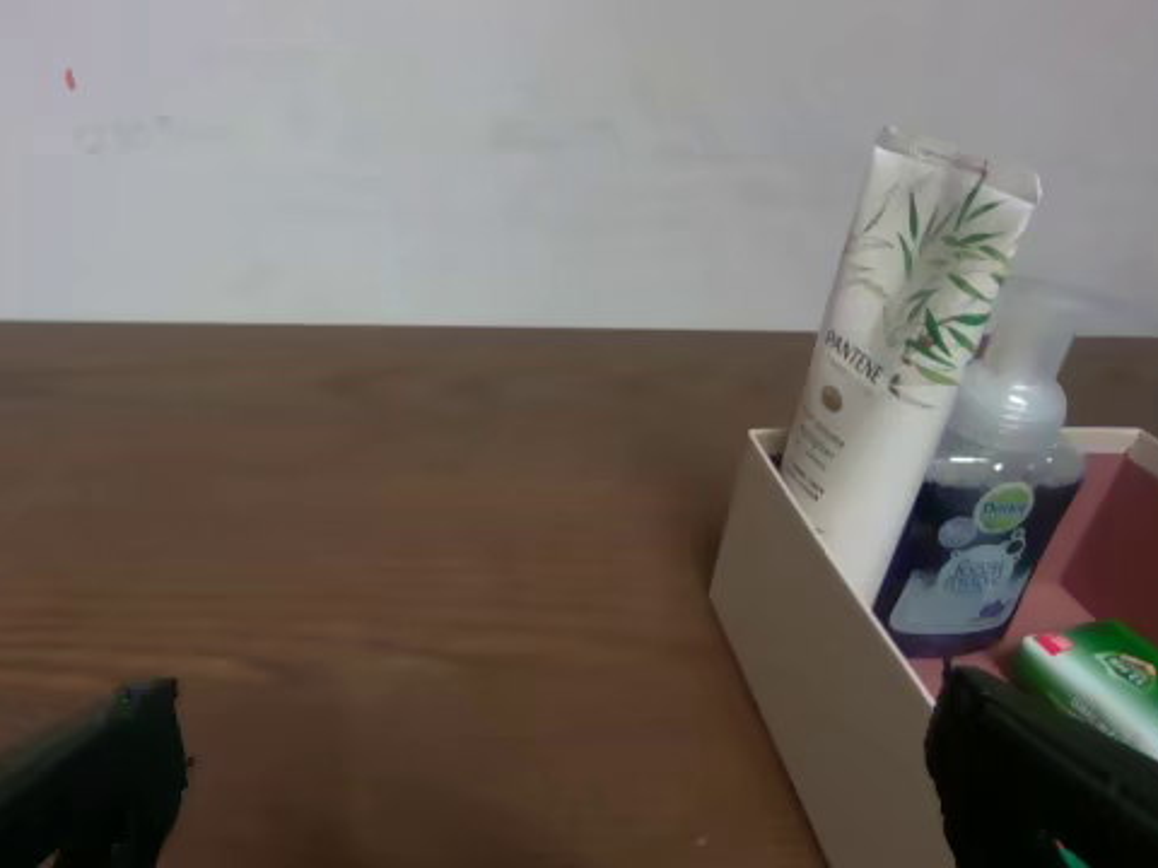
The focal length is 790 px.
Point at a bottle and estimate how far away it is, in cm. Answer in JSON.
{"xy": [1004, 471], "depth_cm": 29.5}
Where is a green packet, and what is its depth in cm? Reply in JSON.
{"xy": [1091, 666], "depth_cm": 30.5}
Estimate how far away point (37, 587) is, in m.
0.344
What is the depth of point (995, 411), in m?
0.290
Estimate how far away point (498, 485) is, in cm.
43.7
